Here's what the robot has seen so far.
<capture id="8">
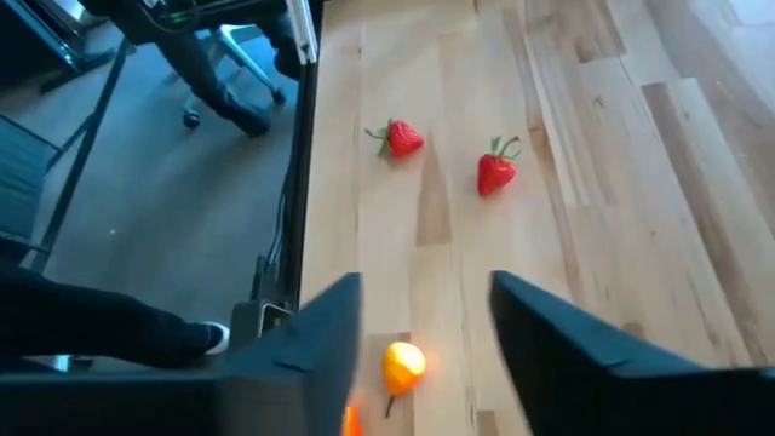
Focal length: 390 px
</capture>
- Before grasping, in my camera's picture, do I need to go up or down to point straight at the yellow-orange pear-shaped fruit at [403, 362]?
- down
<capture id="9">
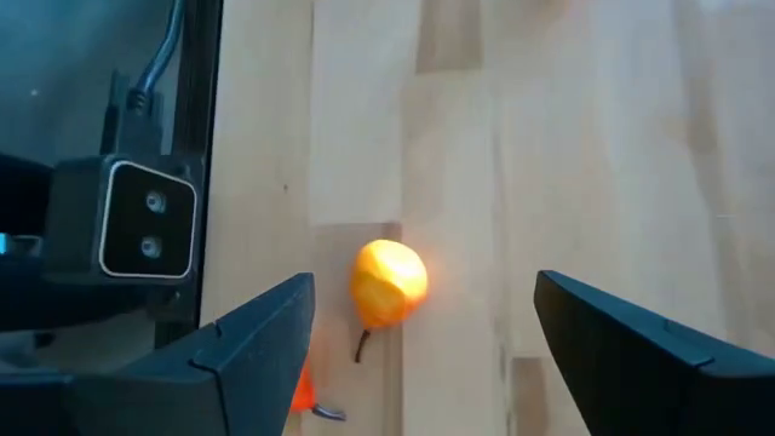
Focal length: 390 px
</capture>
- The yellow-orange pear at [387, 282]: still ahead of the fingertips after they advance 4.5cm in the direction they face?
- no
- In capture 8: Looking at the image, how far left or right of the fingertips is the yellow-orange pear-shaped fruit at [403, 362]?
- left: 0.5cm
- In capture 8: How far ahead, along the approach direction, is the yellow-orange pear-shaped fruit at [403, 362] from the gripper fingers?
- 11.8cm
